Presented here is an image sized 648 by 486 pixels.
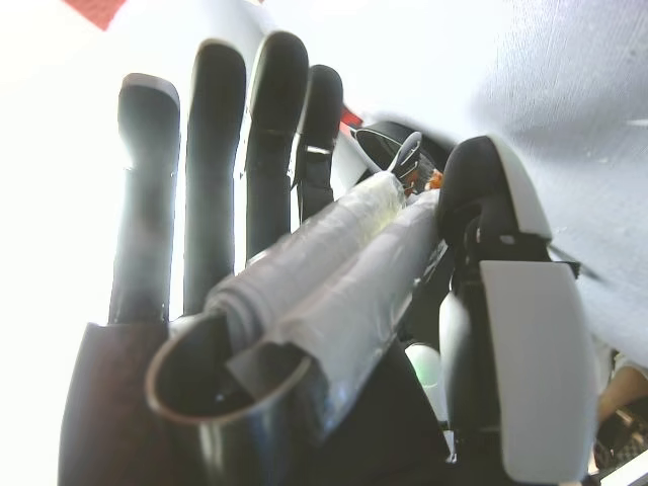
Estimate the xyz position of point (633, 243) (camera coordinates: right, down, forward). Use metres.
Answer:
(0.213, -0.012, 0.212)

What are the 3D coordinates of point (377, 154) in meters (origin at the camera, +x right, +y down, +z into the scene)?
(0.064, -0.133, 0.402)

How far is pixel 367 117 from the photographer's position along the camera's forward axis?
0.369m

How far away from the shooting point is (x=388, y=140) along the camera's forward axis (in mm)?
365

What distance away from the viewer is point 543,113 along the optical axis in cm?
16.5

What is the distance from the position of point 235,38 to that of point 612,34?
1.162 ft

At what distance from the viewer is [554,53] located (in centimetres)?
12.8

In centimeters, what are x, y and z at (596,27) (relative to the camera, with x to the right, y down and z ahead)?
(9.7, -8.4, 10.7)

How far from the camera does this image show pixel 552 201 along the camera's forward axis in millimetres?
242

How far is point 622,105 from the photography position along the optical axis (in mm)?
128

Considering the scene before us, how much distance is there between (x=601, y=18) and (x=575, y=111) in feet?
0.175

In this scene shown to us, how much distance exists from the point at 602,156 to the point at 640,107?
44 mm

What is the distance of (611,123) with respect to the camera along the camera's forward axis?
0.458ft

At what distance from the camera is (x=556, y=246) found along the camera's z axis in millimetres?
311

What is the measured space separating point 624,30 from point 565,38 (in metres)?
0.021

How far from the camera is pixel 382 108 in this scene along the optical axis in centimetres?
31.9
